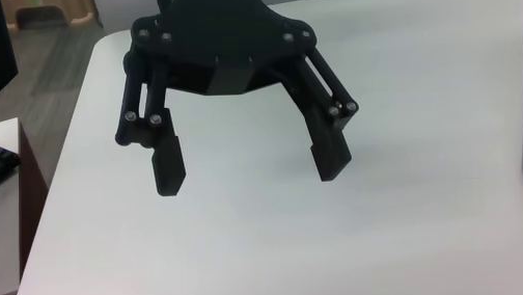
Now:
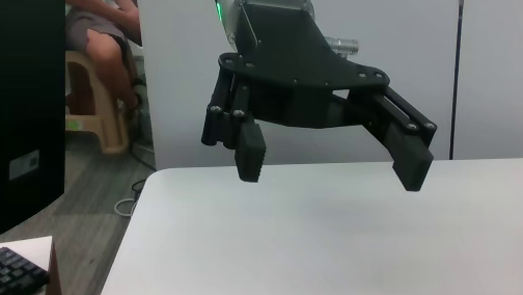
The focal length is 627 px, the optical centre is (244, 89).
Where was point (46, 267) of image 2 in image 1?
[15, 149]
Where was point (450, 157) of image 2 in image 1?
out of view
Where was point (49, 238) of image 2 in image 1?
[15, 120]
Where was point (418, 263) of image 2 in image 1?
[382, 90]
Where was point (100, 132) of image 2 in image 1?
[61, 4]
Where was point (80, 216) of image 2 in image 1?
[58, 92]
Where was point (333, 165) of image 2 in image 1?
[289, 3]
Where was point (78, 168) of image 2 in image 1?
[47, 45]
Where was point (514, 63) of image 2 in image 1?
out of view
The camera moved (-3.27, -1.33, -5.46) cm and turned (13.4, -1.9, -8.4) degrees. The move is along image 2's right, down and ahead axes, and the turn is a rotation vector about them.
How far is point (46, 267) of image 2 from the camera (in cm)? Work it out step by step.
Same point in image 1: (15, 149)
Lens distortion: small
Without the rotation = (15, 149) rotated by (-13.4, 1.9, 8.4) degrees = (11, 266)
Parallax in x = 11 − 46 = -35 px
Pixels from centre = 11 − 244 = -233 px
Depth = (focal length × move right − pixels from centre × move ahead) / parallax = (627 × (-3.27) − (-233) × (-5.46)) / (-35) = (-2050.29 − 1272.18) / (-35) = -3322.47 / (-35) = 94.9 cm
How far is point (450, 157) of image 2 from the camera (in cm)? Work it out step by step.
Same point in image 1: out of view, so can't triangulate
Estimated depth ≈ 83.7 cm
